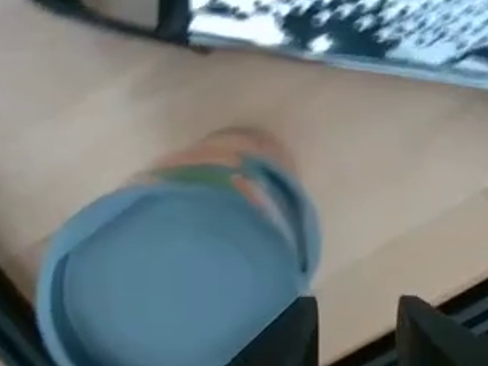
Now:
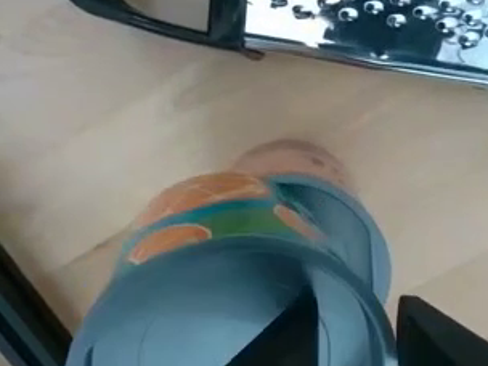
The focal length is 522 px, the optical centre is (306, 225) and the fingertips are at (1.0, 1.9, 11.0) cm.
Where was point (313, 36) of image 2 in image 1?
[253, 33]
